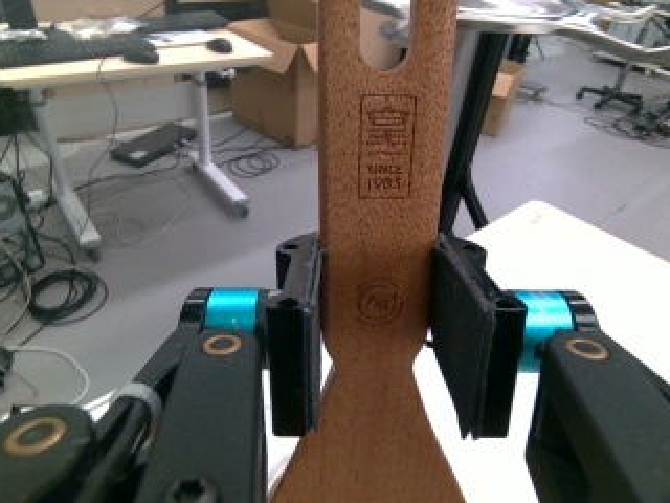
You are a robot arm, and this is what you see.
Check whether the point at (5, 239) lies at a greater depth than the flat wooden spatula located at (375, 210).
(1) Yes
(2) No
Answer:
(1)
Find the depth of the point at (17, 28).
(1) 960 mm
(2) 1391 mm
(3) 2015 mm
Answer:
(2)
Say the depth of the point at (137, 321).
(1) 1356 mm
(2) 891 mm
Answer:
(1)
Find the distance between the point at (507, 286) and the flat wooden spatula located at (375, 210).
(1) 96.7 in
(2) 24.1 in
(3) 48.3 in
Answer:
(2)
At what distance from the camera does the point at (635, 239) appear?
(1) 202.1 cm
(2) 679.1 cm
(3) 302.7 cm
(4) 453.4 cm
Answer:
(1)
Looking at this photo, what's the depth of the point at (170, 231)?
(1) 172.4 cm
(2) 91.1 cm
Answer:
(1)
